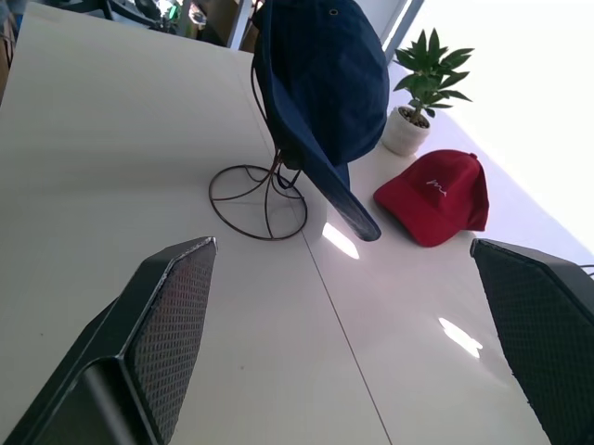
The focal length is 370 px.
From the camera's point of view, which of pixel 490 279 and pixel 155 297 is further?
pixel 490 279

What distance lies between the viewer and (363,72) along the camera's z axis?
0.383m

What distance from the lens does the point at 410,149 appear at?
0.871 m

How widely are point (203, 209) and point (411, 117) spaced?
1.909 feet

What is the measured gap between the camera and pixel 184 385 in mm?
79

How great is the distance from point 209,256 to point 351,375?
377mm

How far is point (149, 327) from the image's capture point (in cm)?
6.3

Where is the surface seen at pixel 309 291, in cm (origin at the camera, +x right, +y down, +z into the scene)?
(2.2, 9.0, 48.3)

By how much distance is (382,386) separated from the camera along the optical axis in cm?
42.7

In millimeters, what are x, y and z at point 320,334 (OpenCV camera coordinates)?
(34, 135, 445)

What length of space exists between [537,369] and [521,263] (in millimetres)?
22

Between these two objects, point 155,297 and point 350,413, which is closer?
point 155,297

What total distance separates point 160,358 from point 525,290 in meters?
0.076

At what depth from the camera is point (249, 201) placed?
0.554 meters

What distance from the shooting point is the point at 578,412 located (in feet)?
0.216

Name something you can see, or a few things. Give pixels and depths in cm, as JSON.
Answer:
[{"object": "hat stand", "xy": [264, 198], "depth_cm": 57.0}]

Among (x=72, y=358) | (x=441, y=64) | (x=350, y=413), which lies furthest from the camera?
(x=441, y=64)

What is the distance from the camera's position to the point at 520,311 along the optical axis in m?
0.081
